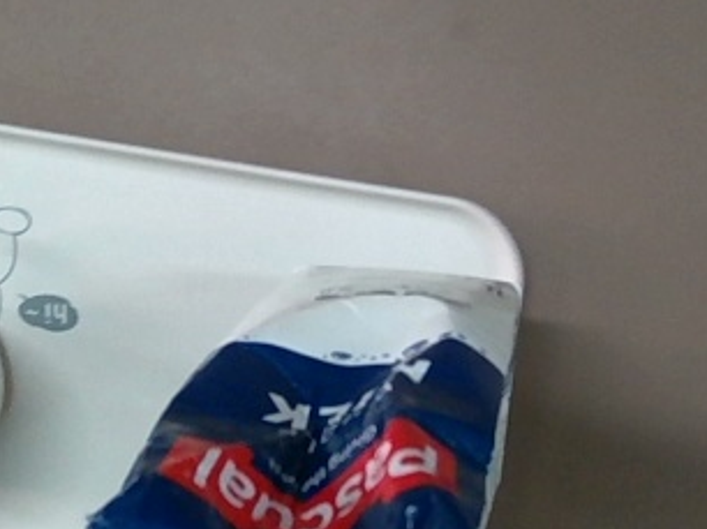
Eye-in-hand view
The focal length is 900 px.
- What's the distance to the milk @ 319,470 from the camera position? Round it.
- Maybe 13 cm.
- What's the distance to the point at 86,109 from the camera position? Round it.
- Maybe 39 cm.
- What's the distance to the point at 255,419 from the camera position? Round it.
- Maybe 14 cm.
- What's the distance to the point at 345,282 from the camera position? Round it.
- Maybe 35 cm.
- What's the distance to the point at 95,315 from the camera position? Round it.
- Maybe 39 cm.
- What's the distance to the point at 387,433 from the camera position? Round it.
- Maybe 13 cm.
